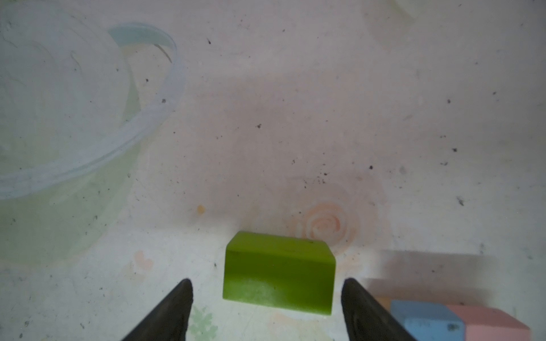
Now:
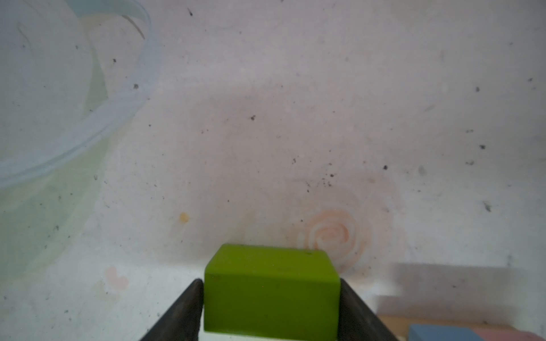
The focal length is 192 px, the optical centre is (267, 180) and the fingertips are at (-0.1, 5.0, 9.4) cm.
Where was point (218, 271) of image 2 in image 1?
[238, 249]
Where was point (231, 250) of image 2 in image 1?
[245, 234]
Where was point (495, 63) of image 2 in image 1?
[464, 79]
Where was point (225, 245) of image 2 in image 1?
[240, 231]
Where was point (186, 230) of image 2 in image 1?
[203, 220]
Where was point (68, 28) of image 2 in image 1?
[110, 55]
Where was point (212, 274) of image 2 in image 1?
[232, 251]
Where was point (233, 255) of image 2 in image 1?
[247, 238]
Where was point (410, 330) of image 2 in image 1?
[391, 304]
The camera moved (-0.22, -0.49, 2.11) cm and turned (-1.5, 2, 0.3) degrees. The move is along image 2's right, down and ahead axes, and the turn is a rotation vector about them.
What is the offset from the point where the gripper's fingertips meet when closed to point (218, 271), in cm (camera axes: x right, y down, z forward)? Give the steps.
Same point in image 1: (238, 249)
Lens distortion: small
Corrected for the turn = (238, 249) rotated by (1.5, -2, -0.3) degrees = (232, 244)
Disparity in y = 244 − 271 = -27 px
Pixels from centre = 244 − 180 = 64 px
Depth = (focal length × move down − pixels from centre × move ahead) / disparity = (192 × (-0.49) − 64 × 2.11) / (-27) = (-94.08 − 135.04) / (-27) = -229.12 / (-27) = 8.5 cm
Right of the camera ≈ -2.2 cm
Down from the camera ≈ 3.8 cm
From the fingertips = (right, down, depth) − fingertips = (-2.2, 3.8, 8.5) − (-0.1, 5.0, 9.4) = (-2.1, -1.2, -0.9) cm
Between the fingers? maybe
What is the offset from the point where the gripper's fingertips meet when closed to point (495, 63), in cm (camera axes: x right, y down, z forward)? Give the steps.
Same point in image 1: (464, 79)
Lens distortion: small
Corrected for the turn = (464, 79) rotated by (1.5, -2, -0.3) degrees = (453, 75)
Disparity in x = 453 − 495 = -42 px
Pixels from centre = 453 − 267 = 186 px
Depth = (focal length × move right − pixels from centre × move ahead) / disparity = (192 × (-0.22) − 186 × 2.11) / (-42) = (-42.24 − 392.46) / (-42) = -434.7 / (-42) = 10.3 cm
Right of the camera ≈ 12.2 cm
Down from the camera ≈ -5.9 cm
From the fingertips = (right, down, depth) − fingertips = (12.2, -5.9, 10.3) − (-0.1, 5.0, 9.4) = (12.3, -10.9, 0.9) cm
Between the fingers? no
